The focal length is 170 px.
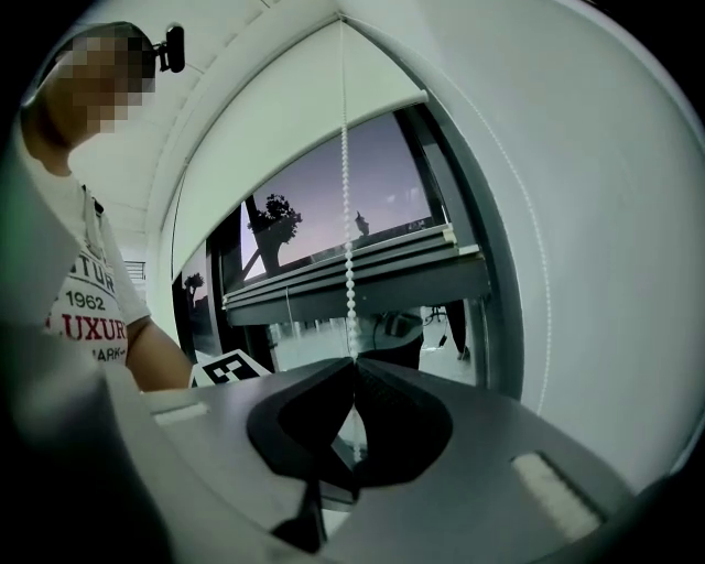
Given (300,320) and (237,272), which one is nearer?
(300,320)

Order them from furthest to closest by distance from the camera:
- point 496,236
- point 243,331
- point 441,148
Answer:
point 243,331 → point 441,148 → point 496,236

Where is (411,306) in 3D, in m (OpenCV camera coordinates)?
(0.100, 0.050, 0.292)

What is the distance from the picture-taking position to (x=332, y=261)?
0.356 metres

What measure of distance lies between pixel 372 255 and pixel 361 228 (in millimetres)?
75

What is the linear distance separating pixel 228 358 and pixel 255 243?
19.25 inches

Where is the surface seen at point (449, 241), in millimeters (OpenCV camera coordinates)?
(155, -62, 250)

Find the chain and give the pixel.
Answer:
(348,219)

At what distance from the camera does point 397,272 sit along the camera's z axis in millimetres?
296

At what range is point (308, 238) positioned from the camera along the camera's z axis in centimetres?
41.9

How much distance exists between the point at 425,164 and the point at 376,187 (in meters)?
0.114

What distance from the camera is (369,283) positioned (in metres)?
0.323

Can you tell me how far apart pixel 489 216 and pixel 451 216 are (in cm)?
6.2

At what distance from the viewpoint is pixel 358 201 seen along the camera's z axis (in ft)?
1.166

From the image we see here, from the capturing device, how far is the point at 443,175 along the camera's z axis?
24.7 cm

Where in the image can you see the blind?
(296, 120)

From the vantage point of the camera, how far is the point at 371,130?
33.5 centimetres

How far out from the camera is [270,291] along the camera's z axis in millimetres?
430

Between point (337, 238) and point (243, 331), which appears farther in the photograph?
point (243, 331)
